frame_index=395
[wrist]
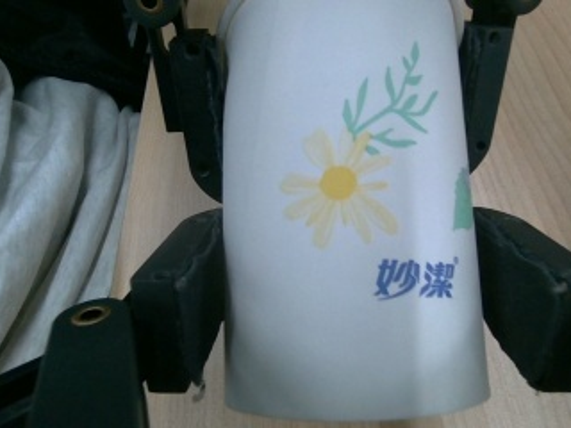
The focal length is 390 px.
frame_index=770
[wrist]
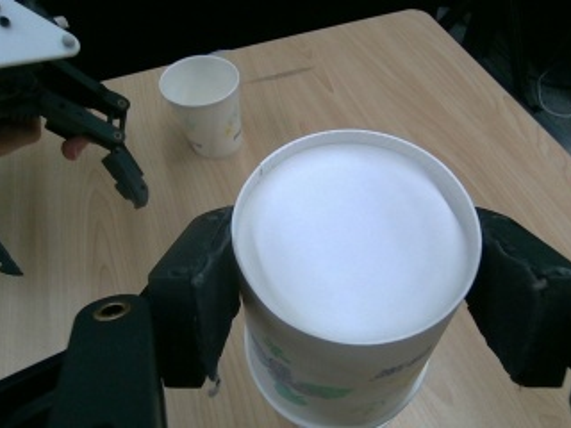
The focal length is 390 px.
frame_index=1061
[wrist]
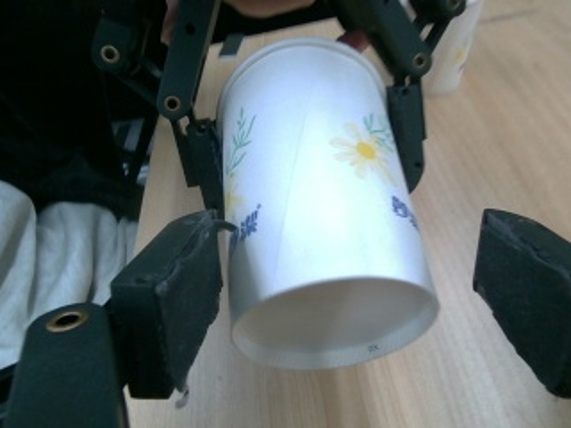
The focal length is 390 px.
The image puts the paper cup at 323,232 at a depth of 4 inches.
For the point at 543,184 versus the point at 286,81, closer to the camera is the point at 286,81.
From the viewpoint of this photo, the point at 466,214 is 10 inches away.
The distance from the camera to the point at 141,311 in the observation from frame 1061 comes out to 3 inches.
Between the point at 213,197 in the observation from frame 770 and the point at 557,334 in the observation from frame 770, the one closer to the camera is the point at 557,334 in the observation from frame 770.
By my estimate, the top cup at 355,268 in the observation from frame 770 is 3 inches from the camera.
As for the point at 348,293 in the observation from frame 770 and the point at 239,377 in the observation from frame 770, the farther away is the point at 239,377 in the observation from frame 770.
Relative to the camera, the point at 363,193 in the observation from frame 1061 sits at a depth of 4 inches.
